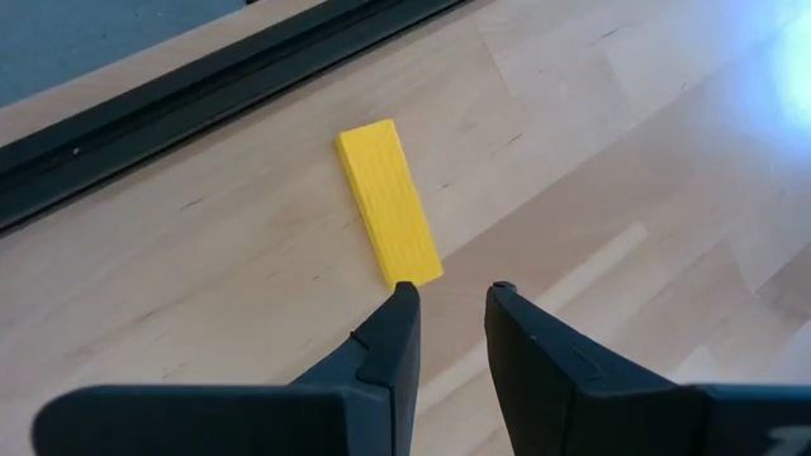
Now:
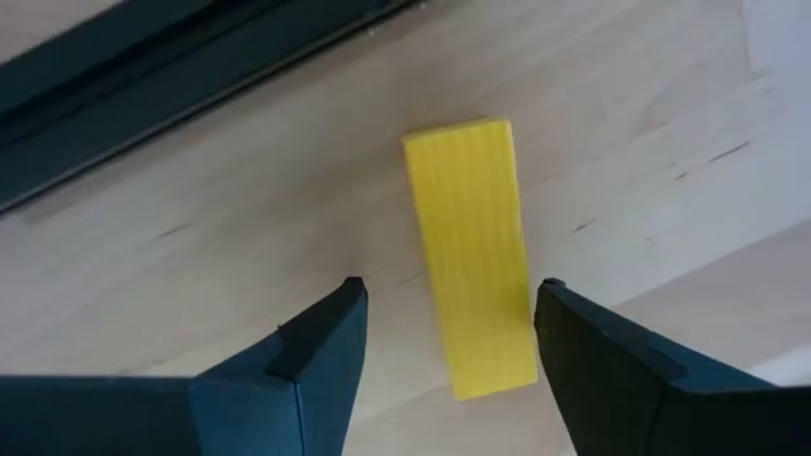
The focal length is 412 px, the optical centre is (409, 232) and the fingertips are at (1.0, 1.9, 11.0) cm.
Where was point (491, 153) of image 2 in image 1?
[386, 139]
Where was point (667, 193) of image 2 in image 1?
[487, 163]
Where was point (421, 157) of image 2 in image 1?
[349, 144]
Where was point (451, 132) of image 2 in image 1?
[364, 128]
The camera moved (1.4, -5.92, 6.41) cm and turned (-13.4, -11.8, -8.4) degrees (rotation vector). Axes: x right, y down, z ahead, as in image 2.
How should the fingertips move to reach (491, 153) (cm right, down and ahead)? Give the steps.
In image 1: (386, 139)
Lens distortion: small
Without the rotation = (386, 139) rotated by (13.4, 11.8, 8.4) degrees = (496, 32)
Parallax in y = 32 - 153 = -121 px
Pixels from centre = 32 - 232 = -200 px
Depth = (focal length · move down - pixels from centre · move ahead) / parallax = (412 · (-5.92) - (-200) · 6.41) / (-121) = (-2439.04 - (-1282)) / (-121) = -1157.04 / (-121) = 9.6 cm
Right of the camera = (x - centre x) · depth / focal length = (491 - 409) · 9.6 / 412 = 1.9 cm
Down from the camera = (y - centre y) · depth / focal length = (153 - 232) · 9.6 / 412 = -1.8 cm
Offset = (right, down, depth) - fingertips = (1.9, -1.8, 9.6) - (1.0, 1.9, 11.0) = (0.9, -3.7, -1.4) cm
Between the fingers? no
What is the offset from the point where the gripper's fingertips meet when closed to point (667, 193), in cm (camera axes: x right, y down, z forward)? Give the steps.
In image 1: (487, 163)
Lens distortion: small
Without the rotation = (487, 163) rotated by (13.4, 11.8, 8.4) degrees = (608, 70)
Parallax in y = 70 - 193 = -123 px
Pixels from centre = 70 - 232 = -162 px
Depth = (focal length · move down - pixels from centre · move ahead) / parallax = (412 · (-5.92) - (-162) · 6.41) / (-123) = (-2439.04 - (-1038.42)) / (-123) = -1400.62 / (-123) = 11.4 cm
Right of the camera = (x - centre x) · depth / focal length = (667 - 409) · 11.4 / 412 = 7.1 cm
Down from the camera = (y - centre y) · depth / focal length = (193 - 232) · 11.4 / 412 = -1.1 cm
Offset = (right, down, depth) - fingertips = (7.1, -1.1, 11.4) - (1.0, 1.9, 11.0) = (6.1, -3.0, 0.4) cm
Between the fingers? no
